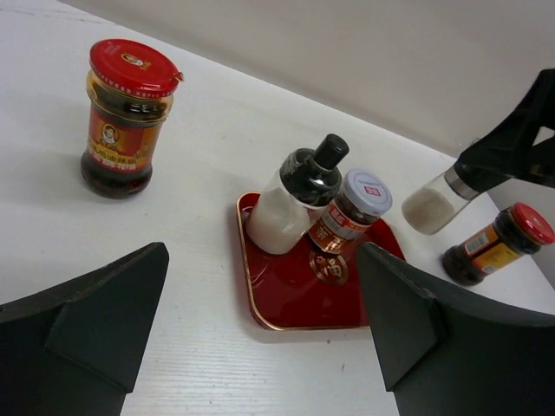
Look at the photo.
Aligning the TCP with the red tray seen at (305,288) requires a shift to the right.
The gap between the jaw tips and the red-capped jar seen at (132,80) is about 174 millimetres.
The axial distance from the jaws to the red tray is 89 millimetres.
